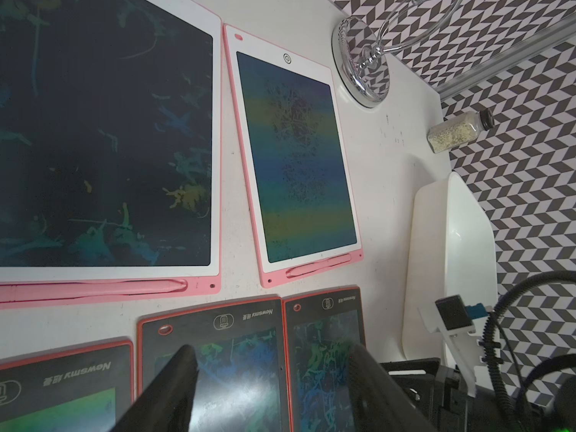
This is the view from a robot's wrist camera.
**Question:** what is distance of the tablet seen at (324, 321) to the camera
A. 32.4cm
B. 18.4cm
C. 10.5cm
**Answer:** A.

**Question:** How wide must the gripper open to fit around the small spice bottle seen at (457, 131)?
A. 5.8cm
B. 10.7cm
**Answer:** A.

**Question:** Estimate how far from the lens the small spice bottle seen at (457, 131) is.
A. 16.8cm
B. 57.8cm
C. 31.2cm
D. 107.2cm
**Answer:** B.

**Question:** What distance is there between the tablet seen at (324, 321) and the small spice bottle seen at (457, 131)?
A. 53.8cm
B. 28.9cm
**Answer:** A.

